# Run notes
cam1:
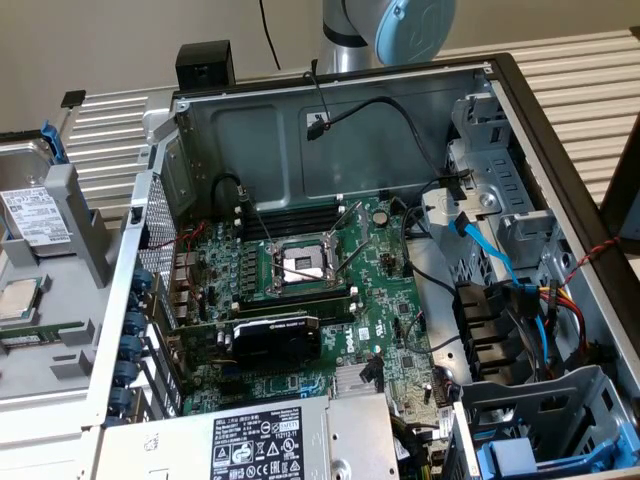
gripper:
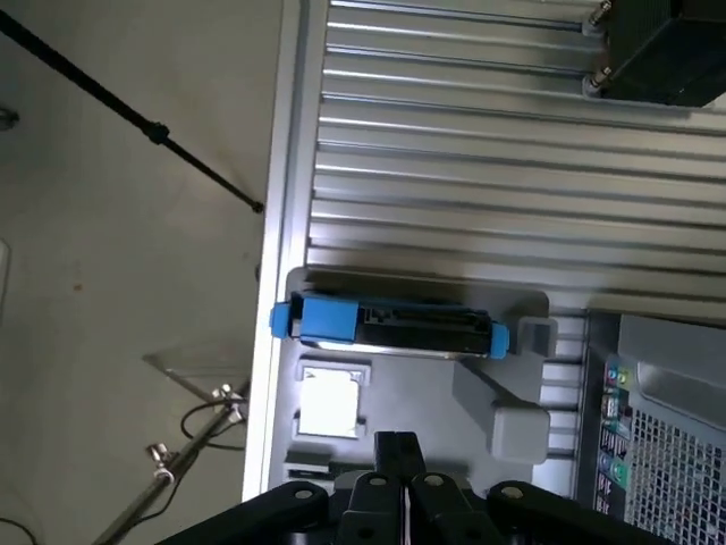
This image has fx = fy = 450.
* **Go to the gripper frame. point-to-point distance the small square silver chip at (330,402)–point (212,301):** 36 inches
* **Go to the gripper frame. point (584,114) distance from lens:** 15 inches
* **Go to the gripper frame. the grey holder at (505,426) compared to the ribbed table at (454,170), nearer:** the grey holder
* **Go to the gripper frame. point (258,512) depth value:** 4 inches
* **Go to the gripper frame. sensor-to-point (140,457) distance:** 47 inches
